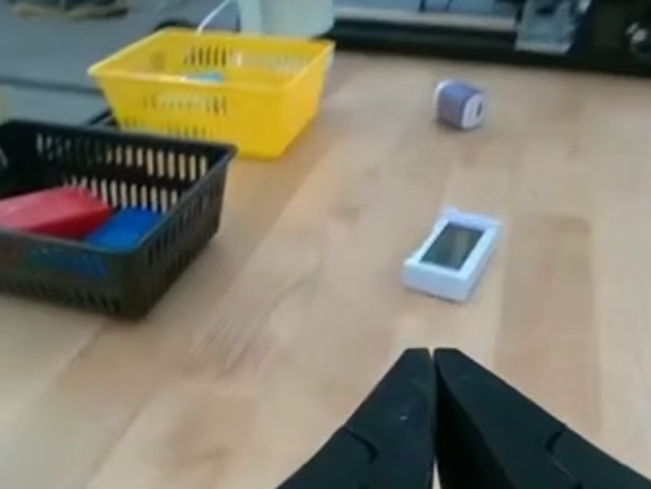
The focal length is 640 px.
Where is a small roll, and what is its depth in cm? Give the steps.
Position in the image: (460, 104)
Opposite edges: (436, 105), (485, 105)
Size in pixels = 485 - 436 = 49 px
Physical size: about 3.8 cm
Depth = focal length * physical size / size in pixels = 640 * 3.8 / 49 = 49.6 cm
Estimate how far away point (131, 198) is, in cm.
38.1
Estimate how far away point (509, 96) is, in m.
0.564
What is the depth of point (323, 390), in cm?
27.7
